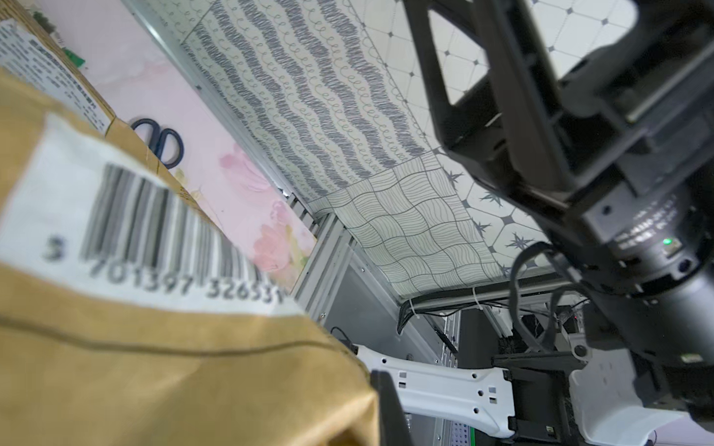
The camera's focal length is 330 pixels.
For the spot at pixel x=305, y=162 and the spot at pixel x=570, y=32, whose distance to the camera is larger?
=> the spot at pixel x=305, y=162
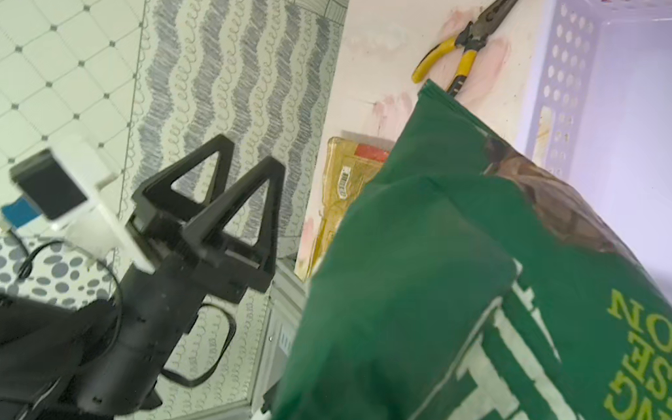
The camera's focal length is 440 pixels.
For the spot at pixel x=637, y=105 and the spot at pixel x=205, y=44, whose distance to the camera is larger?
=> the spot at pixel x=205, y=44
